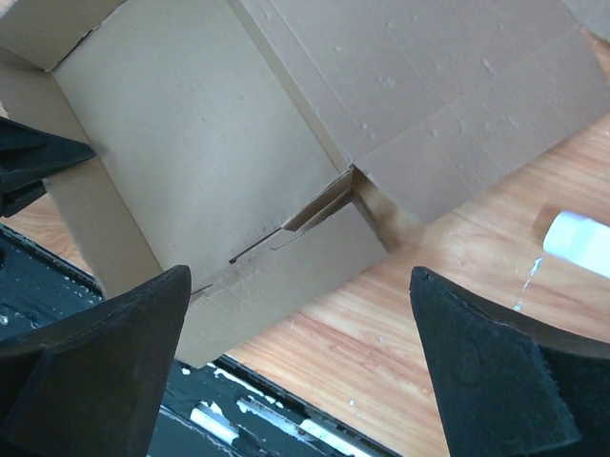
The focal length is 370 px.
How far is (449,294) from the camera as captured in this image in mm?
112

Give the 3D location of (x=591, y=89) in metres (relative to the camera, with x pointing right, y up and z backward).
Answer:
(0.185, 0.087, -0.235)

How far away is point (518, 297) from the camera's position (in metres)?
0.264

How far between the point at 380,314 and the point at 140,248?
8.64 inches

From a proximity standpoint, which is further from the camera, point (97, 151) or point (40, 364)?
point (97, 151)

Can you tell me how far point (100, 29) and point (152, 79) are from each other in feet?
0.258

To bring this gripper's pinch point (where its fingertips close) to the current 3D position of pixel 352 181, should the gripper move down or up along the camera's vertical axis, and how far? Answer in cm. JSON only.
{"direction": "up", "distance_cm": 5.5}

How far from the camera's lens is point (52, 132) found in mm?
328

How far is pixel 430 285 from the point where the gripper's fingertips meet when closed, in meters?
0.055

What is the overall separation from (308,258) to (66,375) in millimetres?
203

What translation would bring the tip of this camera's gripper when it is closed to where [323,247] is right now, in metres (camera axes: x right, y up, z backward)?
(0.022, 0.005, -0.117)

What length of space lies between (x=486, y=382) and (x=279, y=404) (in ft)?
0.872

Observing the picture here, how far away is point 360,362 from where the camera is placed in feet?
0.974

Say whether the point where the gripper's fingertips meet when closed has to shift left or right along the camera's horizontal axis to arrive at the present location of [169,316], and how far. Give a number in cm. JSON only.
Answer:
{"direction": "left", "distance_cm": 4.0}

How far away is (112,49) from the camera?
0.347 metres

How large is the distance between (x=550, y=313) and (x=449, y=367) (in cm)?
19.8

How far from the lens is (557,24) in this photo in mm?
242

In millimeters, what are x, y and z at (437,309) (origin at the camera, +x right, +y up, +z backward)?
(44, -28, -121)

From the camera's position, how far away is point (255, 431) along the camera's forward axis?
0.325m

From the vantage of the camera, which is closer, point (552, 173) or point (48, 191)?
point (552, 173)

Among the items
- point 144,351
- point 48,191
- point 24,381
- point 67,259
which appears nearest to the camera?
point 24,381

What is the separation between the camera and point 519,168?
26.0cm

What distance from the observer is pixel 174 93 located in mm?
330

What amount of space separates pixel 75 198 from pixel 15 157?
52mm

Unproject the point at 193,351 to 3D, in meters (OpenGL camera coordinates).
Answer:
(-0.090, -0.103, -0.302)

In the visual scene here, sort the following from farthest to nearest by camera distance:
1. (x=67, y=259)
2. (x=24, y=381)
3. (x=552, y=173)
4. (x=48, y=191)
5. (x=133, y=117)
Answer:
1. (x=67, y=259)
2. (x=133, y=117)
3. (x=48, y=191)
4. (x=552, y=173)
5. (x=24, y=381)
